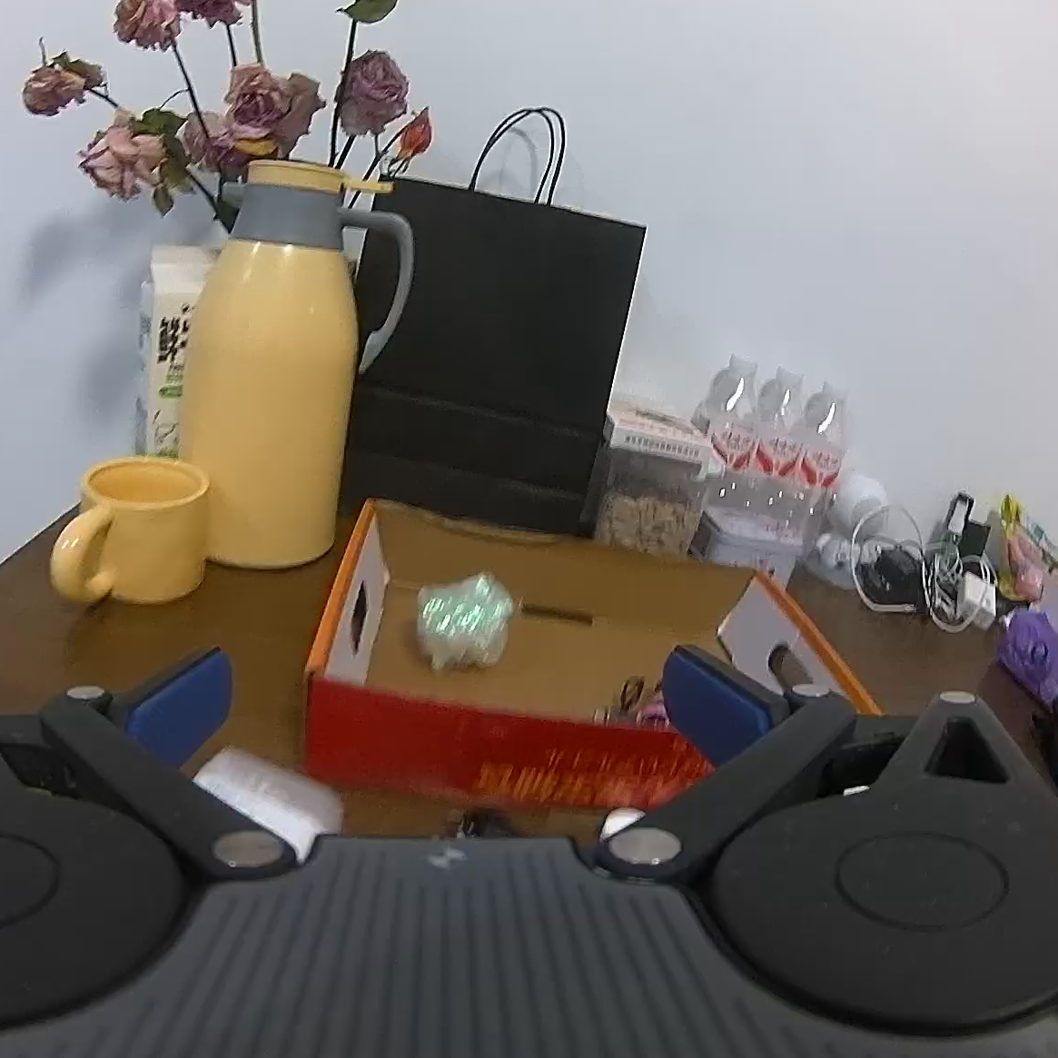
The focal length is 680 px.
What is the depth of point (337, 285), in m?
0.497
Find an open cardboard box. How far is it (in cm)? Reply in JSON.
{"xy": [499, 749], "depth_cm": 30.8}
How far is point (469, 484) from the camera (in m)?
0.653
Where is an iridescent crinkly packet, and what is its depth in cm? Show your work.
Location: (463, 617)
Endpoints: (415, 624), (511, 619)
Size in the image = sqrt((511 - 415)**2 + (624 - 619)**2) = 96 px
Actual size ~ 6.1 cm
Distance = focal length * actual size / size in the image = 680 * 6.1 / 96 = 43.2 cm
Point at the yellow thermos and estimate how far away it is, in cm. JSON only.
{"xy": [272, 413], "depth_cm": 48.8}
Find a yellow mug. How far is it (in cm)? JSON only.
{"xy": [145, 531], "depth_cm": 42.4}
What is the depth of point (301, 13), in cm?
60.6
